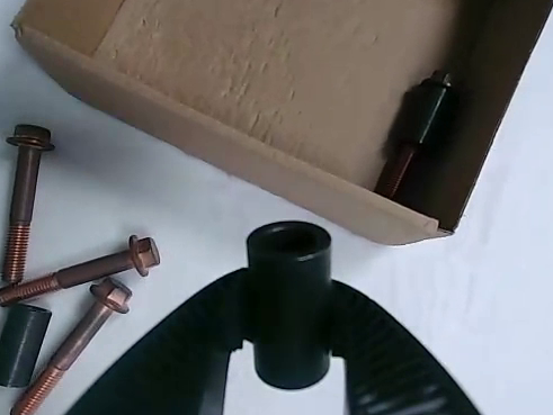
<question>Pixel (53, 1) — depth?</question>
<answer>21.9 centimetres.</answer>
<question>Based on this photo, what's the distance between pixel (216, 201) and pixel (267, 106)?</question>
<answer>5.9 centimetres.</answer>
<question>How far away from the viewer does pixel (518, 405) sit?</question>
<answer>26.7 centimetres.</answer>
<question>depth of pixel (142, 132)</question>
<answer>26.7 centimetres.</answer>
